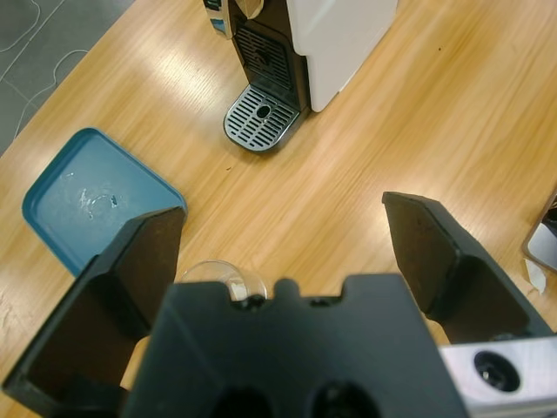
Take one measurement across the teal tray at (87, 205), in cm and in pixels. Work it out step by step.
Physical span ≈ 17.5 cm
Edges: (48, 245), (141, 163)
Span in the image = sqrt((141 - 48)^2 + (245 - 163)^2) = 124 px
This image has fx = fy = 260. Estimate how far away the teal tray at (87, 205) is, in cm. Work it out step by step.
Distance from the camera = focal length * physical span / span in the image = 260 * 17.5 / 124 = 36.7 cm
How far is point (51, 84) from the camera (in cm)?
154.0
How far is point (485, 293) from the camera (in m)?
0.069
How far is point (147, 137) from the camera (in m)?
0.378
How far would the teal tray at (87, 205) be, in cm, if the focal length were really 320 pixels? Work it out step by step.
Distance from the camera = focal length * physical span / span in the image = 320 * 17.5 / 124 = 45.2 cm
